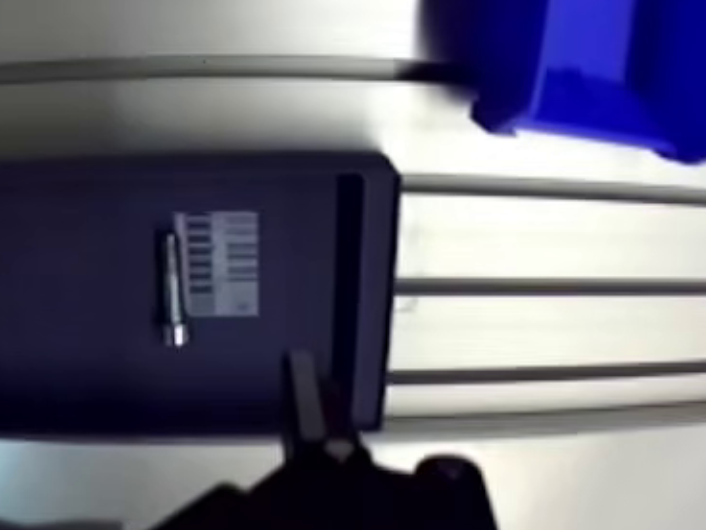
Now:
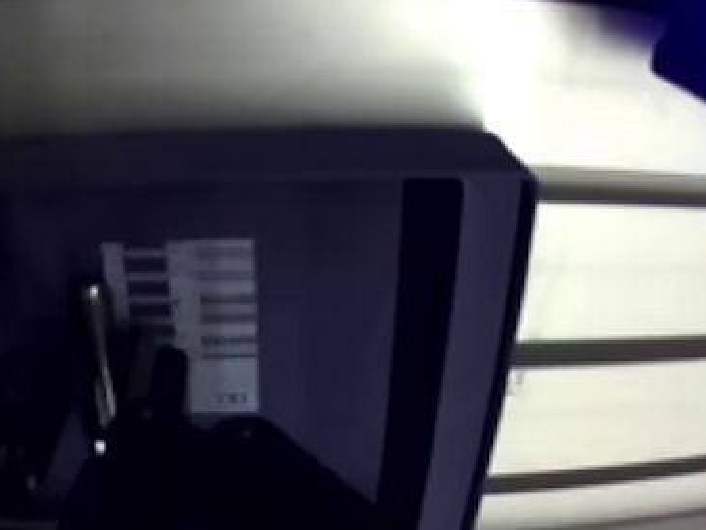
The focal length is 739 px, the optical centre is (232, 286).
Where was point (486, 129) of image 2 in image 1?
[383, 152]
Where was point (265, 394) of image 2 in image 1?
[262, 305]
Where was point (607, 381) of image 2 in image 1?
[471, 305]
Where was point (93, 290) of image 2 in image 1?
[170, 238]
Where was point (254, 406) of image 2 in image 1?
[255, 311]
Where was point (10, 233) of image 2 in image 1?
[123, 205]
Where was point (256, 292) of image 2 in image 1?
[257, 242]
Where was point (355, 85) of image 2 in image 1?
[312, 130]
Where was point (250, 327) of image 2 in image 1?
[254, 262]
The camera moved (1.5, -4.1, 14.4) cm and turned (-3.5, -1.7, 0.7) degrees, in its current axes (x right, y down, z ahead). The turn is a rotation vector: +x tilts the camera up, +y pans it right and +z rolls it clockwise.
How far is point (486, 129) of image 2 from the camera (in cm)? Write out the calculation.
In image 1: (383, 152)
Lens distortion: too large to triangulate
Depth ≈ 16.1 cm
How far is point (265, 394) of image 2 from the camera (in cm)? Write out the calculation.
In image 1: (262, 305)
Lens distortion: small
Without the rotation = (262, 305) rotated by (3.5, 1.7, -0.7) degrees = (284, 259)
Parallax in y = 259 − 394 = -135 px
Pixels from centre = 259 − 286 = -27 px
Depth = (focal length × move down − pixels from centre × move ahead) ÷ parallax = (739 × (-4.1) − (-27) × 14.4) ÷ (-135) = (-3029.9 − (-388.8)) ÷ (-135) = -2641.1 ÷ (-135) = 19.6 cm
